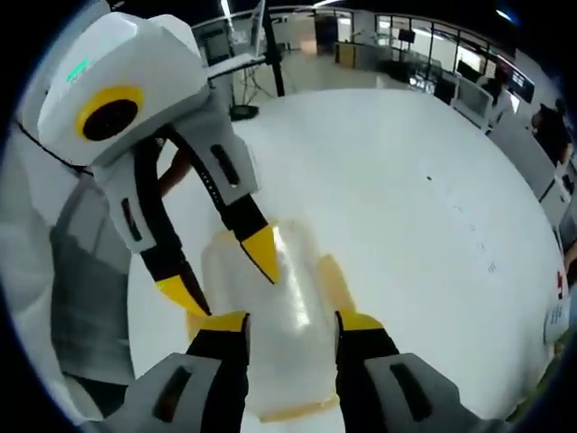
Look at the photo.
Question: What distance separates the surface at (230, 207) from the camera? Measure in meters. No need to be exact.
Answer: Approximately 0.10 m.

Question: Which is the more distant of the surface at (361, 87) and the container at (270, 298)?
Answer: The surface at (361, 87) is farther.

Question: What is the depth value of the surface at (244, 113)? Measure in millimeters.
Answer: Roughly 464 mm.

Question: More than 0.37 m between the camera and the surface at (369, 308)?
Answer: No

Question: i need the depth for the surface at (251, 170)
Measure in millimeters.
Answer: The depth is 103 mm.

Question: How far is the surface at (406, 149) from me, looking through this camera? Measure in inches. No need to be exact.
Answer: That's 13 in.

